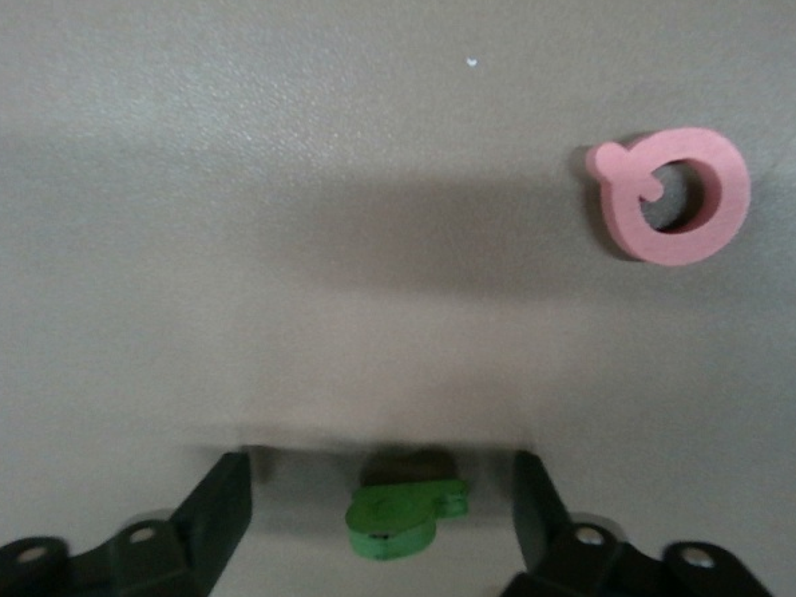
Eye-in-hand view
The separation between the fingertips and the green letter @ (406, 520) measures 3 cm.
